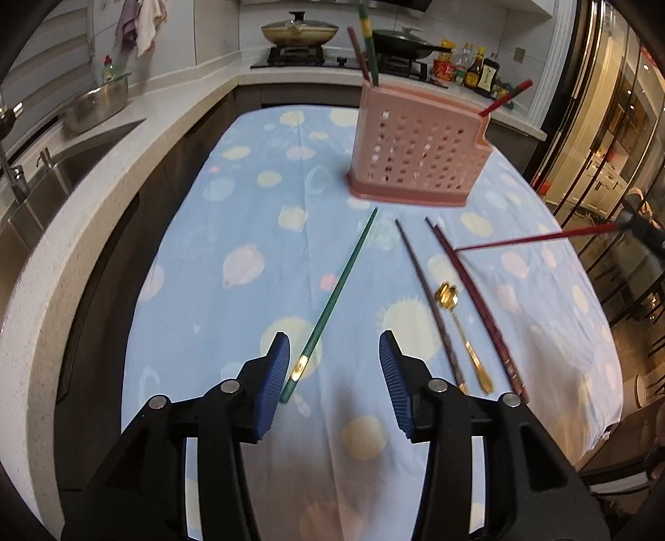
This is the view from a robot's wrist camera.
The pink holder at x=420, y=148 has a depth from the camera of 10 inches.
Comparing the dark chopstick at x=432, y=301 and the counter at x=158, y=119, the more distant object is the counter.
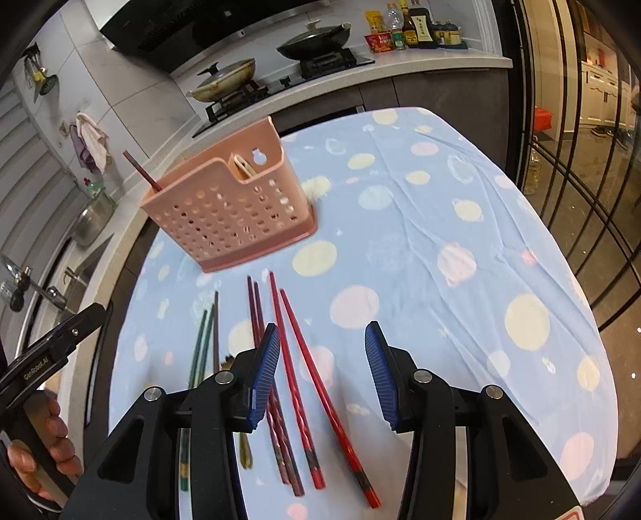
The pink perforated utensil holder at x=228, y=204 has a depth from the camera of 10 inches.
Comparing the point at x=457, y=393 and the blue dotted tablecloth at x=441, y=224, the more distant object is the blue dotted tablecloth at x=441, y=224.
